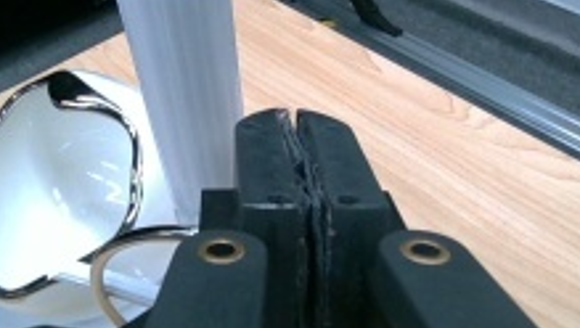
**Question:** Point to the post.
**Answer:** x=184, y=70

